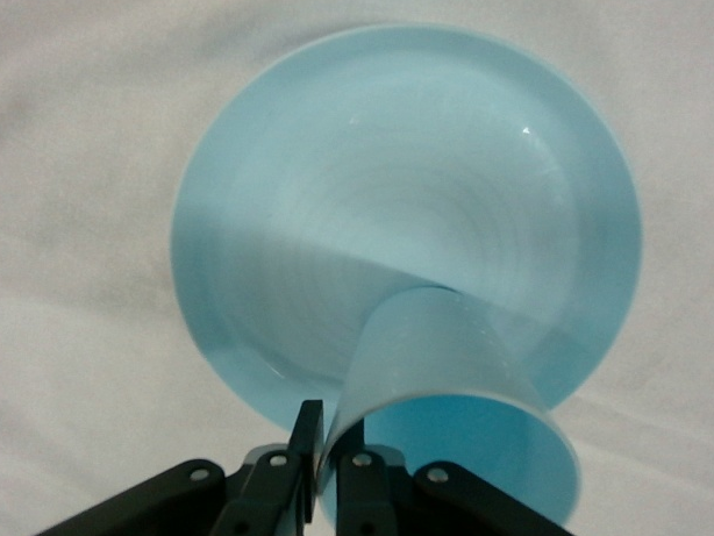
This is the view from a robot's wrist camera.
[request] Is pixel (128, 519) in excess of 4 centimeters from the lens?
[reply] yes
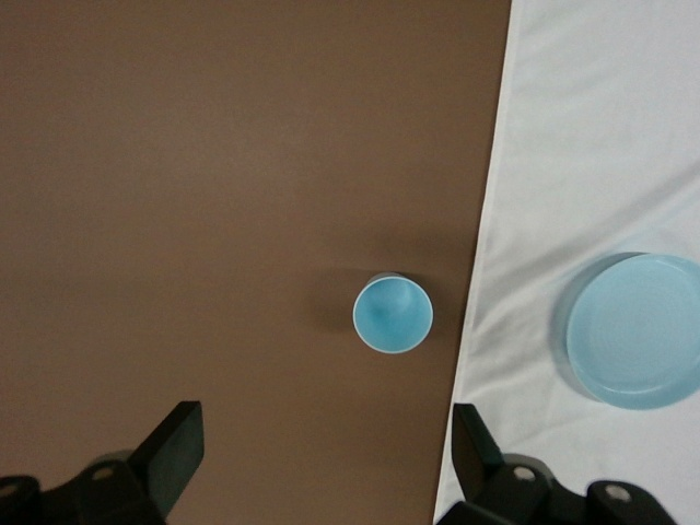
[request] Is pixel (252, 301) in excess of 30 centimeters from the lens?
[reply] yes
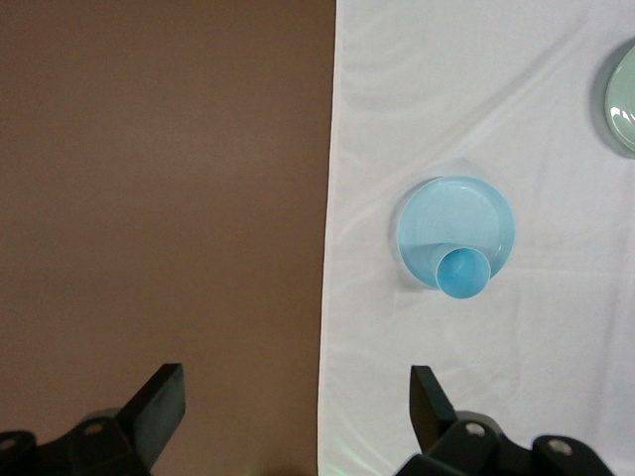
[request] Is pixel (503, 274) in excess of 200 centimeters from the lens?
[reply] no
